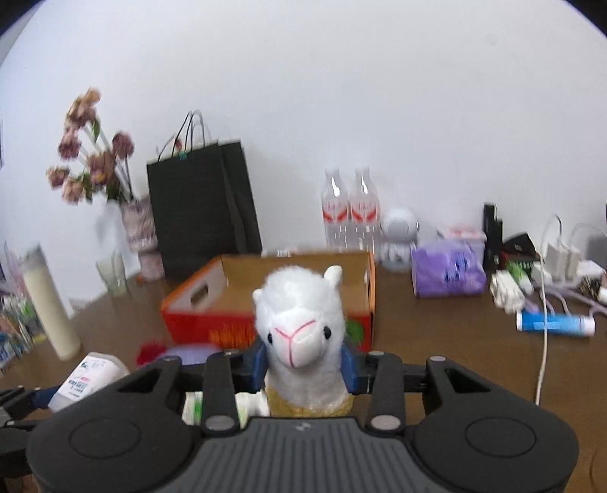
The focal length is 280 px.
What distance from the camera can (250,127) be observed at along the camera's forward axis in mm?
603

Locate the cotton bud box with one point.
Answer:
(89, 379)

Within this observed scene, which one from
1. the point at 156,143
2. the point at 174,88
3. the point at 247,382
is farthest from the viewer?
the point at 156,143

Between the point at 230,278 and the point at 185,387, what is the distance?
0.532m

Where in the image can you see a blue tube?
[554, 324]

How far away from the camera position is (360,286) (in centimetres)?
52.8

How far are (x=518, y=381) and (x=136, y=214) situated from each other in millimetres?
858

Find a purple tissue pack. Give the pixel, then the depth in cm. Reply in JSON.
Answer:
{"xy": [448, 271], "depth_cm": 44.6}

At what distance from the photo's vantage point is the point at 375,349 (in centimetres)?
36.4

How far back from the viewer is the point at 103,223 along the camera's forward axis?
841mm

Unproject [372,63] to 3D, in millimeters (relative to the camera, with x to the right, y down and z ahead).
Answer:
(149, -457, 479)

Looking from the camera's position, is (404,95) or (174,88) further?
(174,88)

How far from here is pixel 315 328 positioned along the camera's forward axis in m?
0.115

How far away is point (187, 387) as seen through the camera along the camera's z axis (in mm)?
85

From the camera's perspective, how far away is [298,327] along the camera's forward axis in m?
0.113

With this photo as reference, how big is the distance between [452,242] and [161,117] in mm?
794

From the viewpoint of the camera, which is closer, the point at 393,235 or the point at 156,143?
the point at 393,235

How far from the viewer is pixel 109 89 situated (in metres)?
0.618

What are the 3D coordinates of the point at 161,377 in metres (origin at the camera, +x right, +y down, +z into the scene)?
(-0.044, 0.032, 0.075)

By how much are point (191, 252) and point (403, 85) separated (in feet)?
2.064
